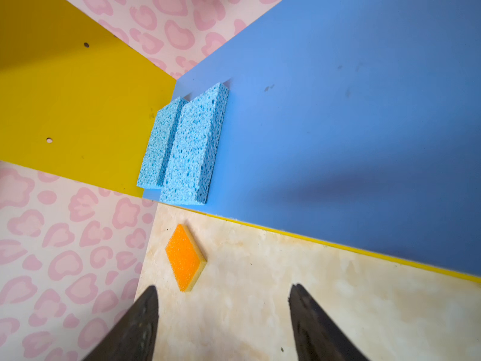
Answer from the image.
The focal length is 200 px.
> Pulled directly away from the camera, would the blue sponge seen at (191, 162) lead the way ahead of the orange sponge seen at (187, 260)?
A: yes
B: no
B
> To tow the blue board seen at (366, 153) toward the nearer side edge of the picture, do you pull it left?
A: yes
B: no
B
> Reading the camera's view from left to right, is the gripper reached before the orange sponge seen at (187, 260)?
A: yes
B: no
B
> Under the convention that brightness falls off with distance from the lens in a depth image, which object shows up more dimly, the orange sponge seen at (187, 260) or the blue sponge seen at (191, 162)?
A: the blue sponge
B: the orange sponge
B
